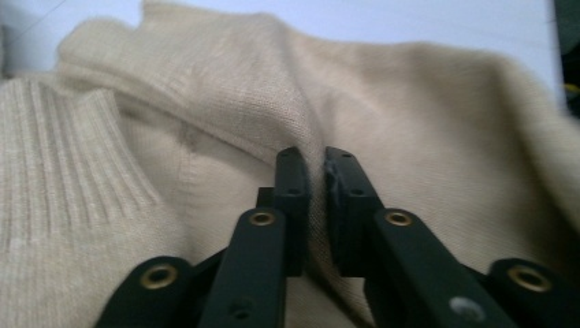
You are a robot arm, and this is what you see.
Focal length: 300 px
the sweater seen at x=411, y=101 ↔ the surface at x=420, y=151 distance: 32mm.
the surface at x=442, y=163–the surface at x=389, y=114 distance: 37mm.
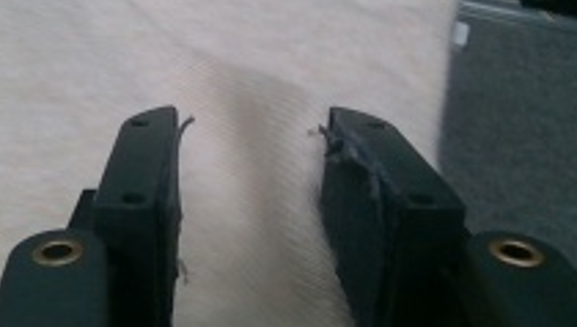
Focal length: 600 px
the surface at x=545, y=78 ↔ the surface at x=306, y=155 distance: 1161mm.
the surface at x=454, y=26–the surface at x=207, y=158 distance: 95mm.
